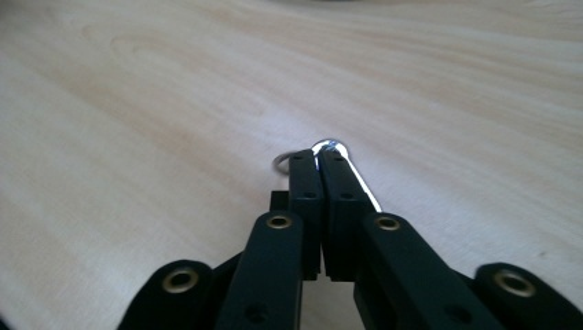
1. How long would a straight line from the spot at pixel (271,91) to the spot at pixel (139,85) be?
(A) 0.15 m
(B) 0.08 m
B
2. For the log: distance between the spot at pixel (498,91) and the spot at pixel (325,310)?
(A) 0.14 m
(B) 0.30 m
A
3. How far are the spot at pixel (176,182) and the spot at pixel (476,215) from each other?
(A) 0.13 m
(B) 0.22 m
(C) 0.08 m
A
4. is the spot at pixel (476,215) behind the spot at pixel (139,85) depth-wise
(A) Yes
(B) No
B
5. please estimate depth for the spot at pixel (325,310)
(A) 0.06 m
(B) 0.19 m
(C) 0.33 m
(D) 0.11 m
D
